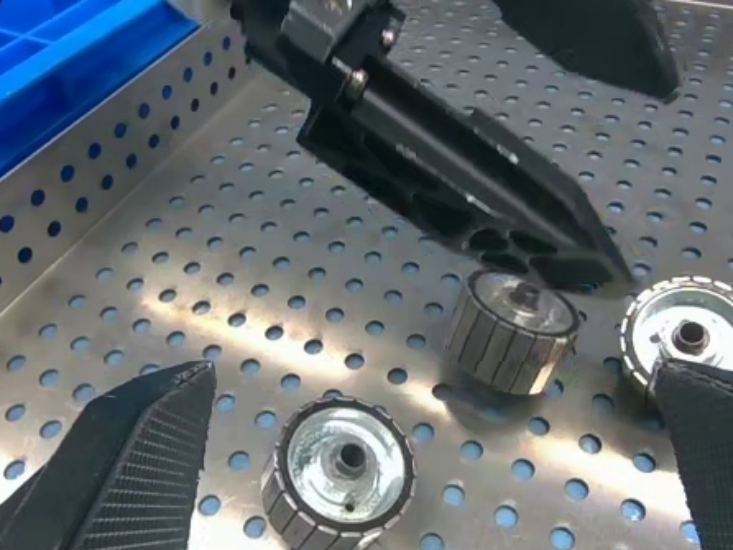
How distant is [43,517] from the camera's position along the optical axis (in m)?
0.060

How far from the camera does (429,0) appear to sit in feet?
1.371

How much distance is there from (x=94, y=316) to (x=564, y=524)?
7.13 inches

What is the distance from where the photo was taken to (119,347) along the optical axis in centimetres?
23.4

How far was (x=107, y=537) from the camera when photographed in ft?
0.207

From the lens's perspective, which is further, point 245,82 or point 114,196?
point 245,82

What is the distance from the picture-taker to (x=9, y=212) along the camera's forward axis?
23.9 cm

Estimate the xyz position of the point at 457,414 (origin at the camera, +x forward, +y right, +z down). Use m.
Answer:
(0.208, 0.029, 0.045)

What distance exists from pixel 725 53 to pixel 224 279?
11.87 inches

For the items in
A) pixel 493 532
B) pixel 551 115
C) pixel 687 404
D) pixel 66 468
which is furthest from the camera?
pixel 551 115

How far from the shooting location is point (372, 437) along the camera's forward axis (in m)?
0.172

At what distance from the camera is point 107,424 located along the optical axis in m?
0.073

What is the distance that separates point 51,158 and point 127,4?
3.29 inches

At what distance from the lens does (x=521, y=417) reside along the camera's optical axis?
0.206m

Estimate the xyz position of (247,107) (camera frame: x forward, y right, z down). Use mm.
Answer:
(344, -62, -88)

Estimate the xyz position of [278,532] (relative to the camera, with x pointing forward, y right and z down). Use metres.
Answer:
(0.169, -0.023, 0.069)

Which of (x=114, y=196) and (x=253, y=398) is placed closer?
(x=253, y=398)

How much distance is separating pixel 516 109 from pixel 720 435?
10.60 inches

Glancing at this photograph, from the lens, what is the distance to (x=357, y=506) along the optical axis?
162 mm

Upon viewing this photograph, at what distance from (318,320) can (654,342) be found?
115mm

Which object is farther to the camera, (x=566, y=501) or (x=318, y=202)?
(x=318, y=202)

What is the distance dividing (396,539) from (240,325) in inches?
3.87

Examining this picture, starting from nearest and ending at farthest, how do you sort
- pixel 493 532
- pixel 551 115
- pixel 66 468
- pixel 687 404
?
pixel 66 468 → pixel 687 404 → pixel 493 532 → pixel 551 115
